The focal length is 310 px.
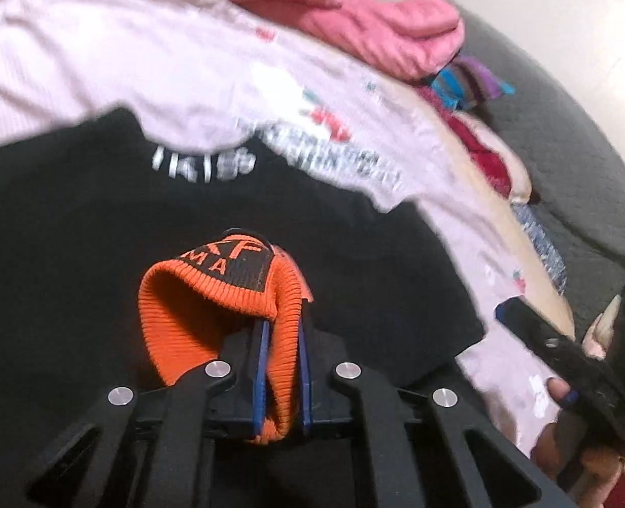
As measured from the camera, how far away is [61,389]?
3.70 inches

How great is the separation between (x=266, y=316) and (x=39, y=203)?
0.146 m

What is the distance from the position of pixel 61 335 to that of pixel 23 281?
0.113 ft

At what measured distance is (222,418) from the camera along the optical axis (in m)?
0.065

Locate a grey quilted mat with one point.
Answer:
(586,155)

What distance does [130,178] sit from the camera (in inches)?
6.89

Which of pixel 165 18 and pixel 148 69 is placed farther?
pixel 165 18

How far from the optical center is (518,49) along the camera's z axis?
1.161 meters

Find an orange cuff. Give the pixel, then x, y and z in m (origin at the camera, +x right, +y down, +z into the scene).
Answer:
[221,297], at (-0.030, 0.015, 0.099)

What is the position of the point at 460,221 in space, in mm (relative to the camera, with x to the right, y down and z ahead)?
(253, -52, 488)

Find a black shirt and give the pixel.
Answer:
(3, 267)

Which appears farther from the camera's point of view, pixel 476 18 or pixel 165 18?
pixel 476 18

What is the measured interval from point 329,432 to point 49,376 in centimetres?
12.1

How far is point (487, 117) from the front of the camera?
1.258 m

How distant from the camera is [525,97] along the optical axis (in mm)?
1121

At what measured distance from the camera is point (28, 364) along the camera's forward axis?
8.8 centimetres

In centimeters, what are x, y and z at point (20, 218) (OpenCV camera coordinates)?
(-15.6, -1.6, 11.2)

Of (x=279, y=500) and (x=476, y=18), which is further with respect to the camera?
(x=476, y=18)

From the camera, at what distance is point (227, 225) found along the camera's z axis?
206 mm

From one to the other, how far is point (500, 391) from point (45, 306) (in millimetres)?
412
